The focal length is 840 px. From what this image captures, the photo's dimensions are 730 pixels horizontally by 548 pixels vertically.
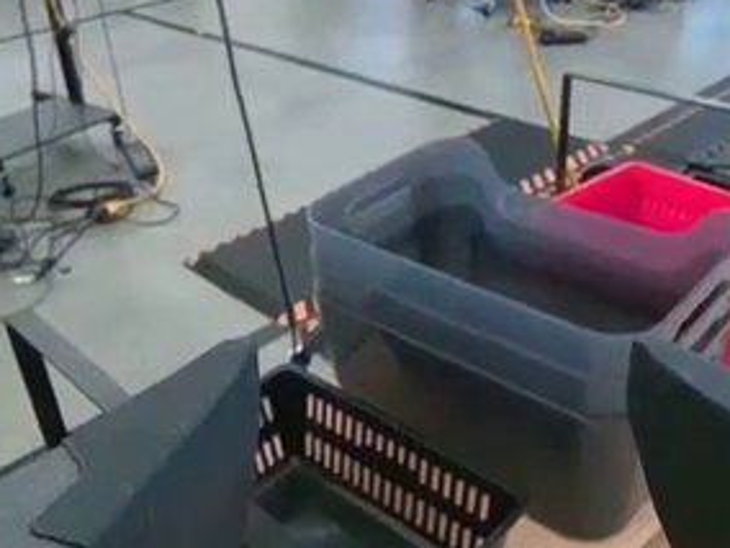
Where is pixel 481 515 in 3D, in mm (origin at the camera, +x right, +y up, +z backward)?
(56, -116, -404)

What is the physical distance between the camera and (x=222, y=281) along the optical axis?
8.354 ft

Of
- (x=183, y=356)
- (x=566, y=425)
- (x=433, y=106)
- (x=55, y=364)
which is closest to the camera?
(x=55, y=364)

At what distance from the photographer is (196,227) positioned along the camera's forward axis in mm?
2875

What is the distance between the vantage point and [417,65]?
4199 mm

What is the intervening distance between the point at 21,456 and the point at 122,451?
2047mm

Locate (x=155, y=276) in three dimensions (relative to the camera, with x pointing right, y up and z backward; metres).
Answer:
(-0.652, -0.006, -2.590)

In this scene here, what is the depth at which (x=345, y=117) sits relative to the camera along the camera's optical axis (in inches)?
145.42

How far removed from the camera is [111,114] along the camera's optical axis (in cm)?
355.0

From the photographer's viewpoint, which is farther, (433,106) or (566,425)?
(433,106)

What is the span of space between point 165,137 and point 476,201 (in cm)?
328.7

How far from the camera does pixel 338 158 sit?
130.24 inches

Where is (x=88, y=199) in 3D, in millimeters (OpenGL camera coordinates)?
(-1026, 278, -3076)

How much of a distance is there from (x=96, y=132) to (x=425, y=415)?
11.493 ft

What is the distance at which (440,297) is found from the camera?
0.396 m

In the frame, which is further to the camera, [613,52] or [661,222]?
[613,52]

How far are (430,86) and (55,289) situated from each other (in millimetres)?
2074

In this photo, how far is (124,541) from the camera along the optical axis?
65 mm

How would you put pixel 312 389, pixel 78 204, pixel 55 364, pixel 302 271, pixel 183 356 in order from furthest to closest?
1. pixel 78 204
2. pixel 302 271
3. pixel 183 356
4. pixel 312 389
5. pixel 55 364

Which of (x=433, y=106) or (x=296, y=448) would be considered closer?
(x=296, y=448)

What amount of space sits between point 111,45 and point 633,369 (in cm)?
515.4

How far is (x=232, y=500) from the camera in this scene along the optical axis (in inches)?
3.81

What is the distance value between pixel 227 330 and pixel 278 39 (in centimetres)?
296.7
